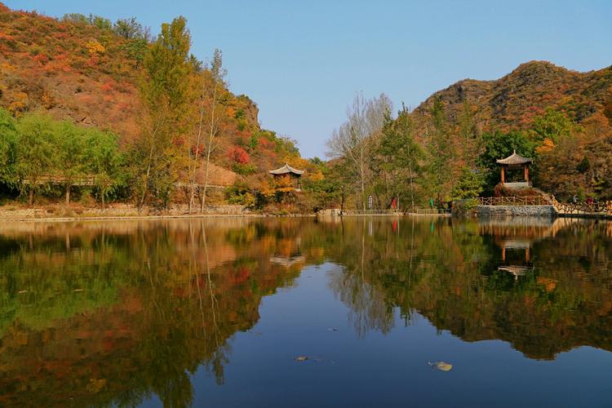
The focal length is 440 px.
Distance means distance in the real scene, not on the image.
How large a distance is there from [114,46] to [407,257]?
73332mm

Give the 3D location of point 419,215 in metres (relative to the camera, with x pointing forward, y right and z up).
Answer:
(41.72, 10.86, -1.05)

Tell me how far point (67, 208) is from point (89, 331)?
32346 mm

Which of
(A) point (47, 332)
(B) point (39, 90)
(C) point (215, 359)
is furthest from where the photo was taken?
(B) point (39, 90)

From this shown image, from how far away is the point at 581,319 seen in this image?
21.2ft

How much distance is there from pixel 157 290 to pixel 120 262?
4248 mm

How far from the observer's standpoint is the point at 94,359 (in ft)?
16.2

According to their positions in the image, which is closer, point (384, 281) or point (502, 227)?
point (384, 281)

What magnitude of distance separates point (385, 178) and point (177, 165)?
2012cm

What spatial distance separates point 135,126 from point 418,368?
154 feet

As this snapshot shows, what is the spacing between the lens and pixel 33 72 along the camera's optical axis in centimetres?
5453

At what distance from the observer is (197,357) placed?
5000 millimetres

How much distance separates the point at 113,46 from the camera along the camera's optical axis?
7125 cm

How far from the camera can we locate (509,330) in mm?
6023

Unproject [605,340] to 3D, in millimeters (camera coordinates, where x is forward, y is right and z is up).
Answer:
(5578, 3815, -1744)

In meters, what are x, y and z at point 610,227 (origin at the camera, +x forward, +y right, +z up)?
(24.73, 17.24, -1.32)

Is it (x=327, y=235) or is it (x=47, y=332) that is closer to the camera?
(x=47, y=332)

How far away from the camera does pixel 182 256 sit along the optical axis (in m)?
13.3

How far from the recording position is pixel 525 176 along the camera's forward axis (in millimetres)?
45125

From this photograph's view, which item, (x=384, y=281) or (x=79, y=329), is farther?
(x=384, y=281)

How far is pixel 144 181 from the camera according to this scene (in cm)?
3722

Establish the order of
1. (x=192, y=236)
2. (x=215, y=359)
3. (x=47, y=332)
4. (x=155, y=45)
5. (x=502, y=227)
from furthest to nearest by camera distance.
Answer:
(x=155, y=45) → (x=502, y=227) → (x=192, y=236) → (x=47, y=332) → (x=215, y=359)

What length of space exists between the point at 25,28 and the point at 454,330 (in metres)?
79.8
